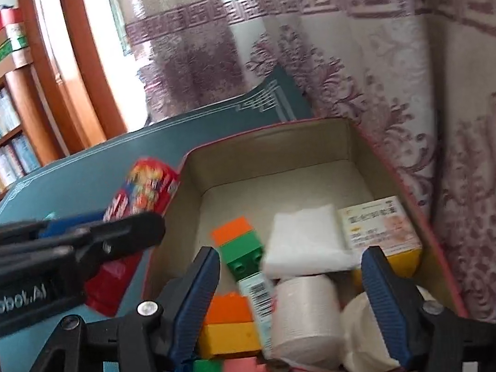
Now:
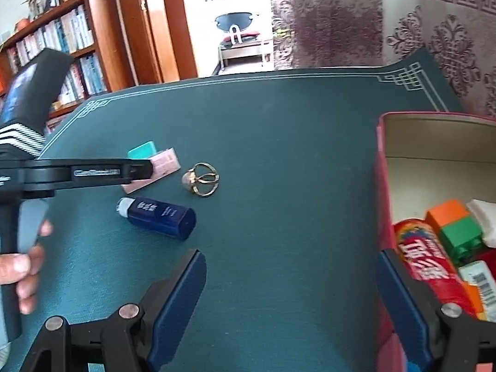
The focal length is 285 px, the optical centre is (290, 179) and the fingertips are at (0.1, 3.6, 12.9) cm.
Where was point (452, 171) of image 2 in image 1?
[289, 182]
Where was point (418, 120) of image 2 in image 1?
[228, 147]
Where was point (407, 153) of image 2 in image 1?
[240, 176]
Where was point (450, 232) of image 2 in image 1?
[223, 250]
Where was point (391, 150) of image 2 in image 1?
[217, 179]
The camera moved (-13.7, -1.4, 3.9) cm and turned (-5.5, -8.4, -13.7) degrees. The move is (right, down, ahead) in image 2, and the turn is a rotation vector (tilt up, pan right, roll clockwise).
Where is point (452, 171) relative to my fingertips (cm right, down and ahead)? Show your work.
Same point in image 1: (289, 182)
Lens distortion: too large to triangulate
Estimated depth ≈ 26.8 cm
Right of the camera ≈ 17.3 cm
Down from the camera ≈ -0.8 cm
Offset = (right, down, depth) - fingertips = (17.3, -0.8, 26.8) - (0.1, 3.6, 12.9) = (17.2, -4.4, 13.9) cm
If I closed now, would that point be between the fingertips? no
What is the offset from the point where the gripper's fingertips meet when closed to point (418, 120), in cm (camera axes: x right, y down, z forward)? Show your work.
Same point in image 1: (228, 147)
Lens distortion: too large to triangulate
Estimated depth ≈ 25.8 cm
Right of the camera ≈ 12.7 cm
Down from the camera ≈ -5.9 cm
Offset = (right, down, depth) - fingertips = (12.7, -5.9, 25.8) - (0.1, 3.6, 12.9) = (12.6, -9.5, 12.9) cm
If I closed now, would that point be between the fingertips? no
